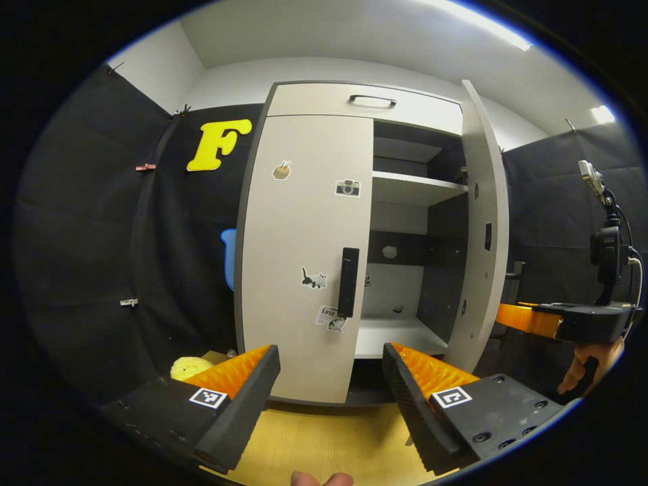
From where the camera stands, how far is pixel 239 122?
0.842m

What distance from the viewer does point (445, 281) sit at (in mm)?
545

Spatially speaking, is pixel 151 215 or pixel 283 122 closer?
pixel 283 122

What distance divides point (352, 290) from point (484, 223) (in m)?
0.291

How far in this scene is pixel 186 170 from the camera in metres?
0.814

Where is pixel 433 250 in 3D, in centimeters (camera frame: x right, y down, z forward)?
(36.0, 2.5, 66.3)

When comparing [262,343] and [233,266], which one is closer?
[262,343]

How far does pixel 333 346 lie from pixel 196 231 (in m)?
0.766

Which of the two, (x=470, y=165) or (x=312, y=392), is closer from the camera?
(x=470, y=165)

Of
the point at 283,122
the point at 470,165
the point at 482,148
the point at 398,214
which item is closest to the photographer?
the point at 482,148

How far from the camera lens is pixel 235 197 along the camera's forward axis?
83.9cm

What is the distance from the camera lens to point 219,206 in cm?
83.7

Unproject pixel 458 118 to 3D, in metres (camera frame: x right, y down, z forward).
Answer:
(0.360, -0.391, 0.415)

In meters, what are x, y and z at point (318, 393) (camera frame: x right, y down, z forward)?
(-0.020, 0.462, 0.458)

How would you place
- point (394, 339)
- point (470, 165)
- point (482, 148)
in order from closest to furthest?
1. point (482, 148)
2. point (470, 165)
3. point (394, 339)

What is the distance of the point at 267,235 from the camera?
17.17 inches

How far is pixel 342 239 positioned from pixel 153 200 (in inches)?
37.20

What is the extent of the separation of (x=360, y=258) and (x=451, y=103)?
0.574 m

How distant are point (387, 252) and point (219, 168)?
802 mm

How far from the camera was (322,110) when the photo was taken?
440mm

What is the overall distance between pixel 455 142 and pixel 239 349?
0.826 metres

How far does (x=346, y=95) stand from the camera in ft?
1.441

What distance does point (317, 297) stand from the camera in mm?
435
